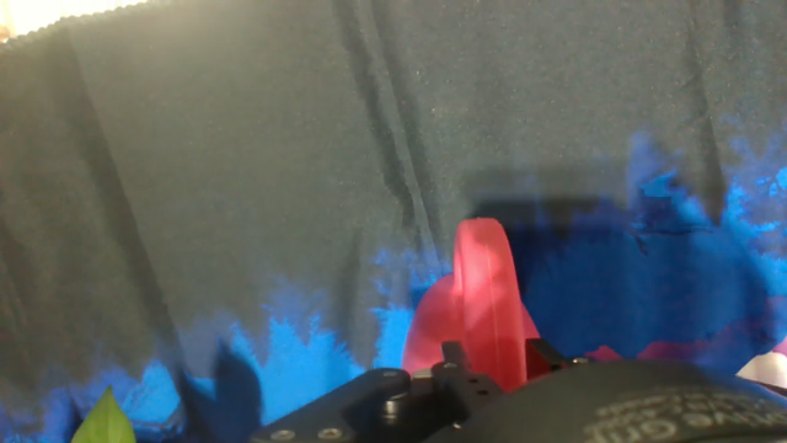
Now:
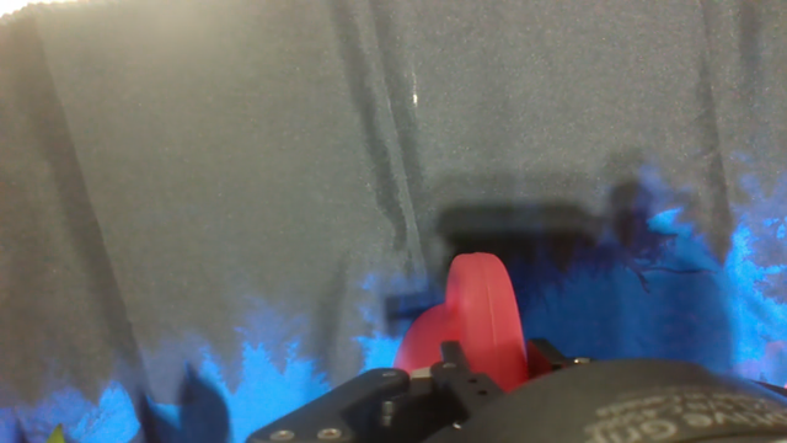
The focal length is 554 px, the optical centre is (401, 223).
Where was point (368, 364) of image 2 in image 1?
[385, 334]
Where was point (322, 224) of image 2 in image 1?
[336, 205]
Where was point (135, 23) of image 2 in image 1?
[157, 30]
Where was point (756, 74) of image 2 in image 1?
[741, 39]
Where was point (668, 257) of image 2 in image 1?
[664, 220]
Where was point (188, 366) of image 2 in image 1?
[221, 342]
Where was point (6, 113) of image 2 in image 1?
[46, 119]
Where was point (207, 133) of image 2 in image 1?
[226, 126]
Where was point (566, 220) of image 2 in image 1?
[564, 190]
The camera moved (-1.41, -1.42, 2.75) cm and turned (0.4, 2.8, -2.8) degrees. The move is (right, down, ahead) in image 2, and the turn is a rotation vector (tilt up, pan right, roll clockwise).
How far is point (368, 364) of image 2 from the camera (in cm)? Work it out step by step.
Same point in image 1: (385, 334)
Lens distortion: small
Corrected for the turn = (385, 334) rotated by (-0.4, -2.8, 2.8) degrees = (352, 337)
Shift in y = 337 - 364 = -27 px
Pixels from centre = 337 - 223 = 114 px
Depth = (focal length × move down - pixels from centre × move ahead) / shift = (554 × (-1.42) - 114 × 2.75) / (-27) = (-786.68 - 313.5) / (-27) = -1100.18 / (-27) = 40.7 cm
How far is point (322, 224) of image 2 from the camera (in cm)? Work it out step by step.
Same point in image 1: (336, 205)
Lens distortion: small
Corrected for the turn = (336, 205) rotated by (-0.4, -2.8, 2.8) degrees = (309, 205)
Shift in y = 205 - 224 = -19 px
Pixels from centre = 205 - 223 = -18 px
Depth = (focal length × move down - pixels from centre × move ahead) / shift = (554 × (-1.42) - (-18) × 2.75) / (-19) = (-786.68 - (-49.5)) / (-19) = -737.18 / (-19) = 38.8 cm
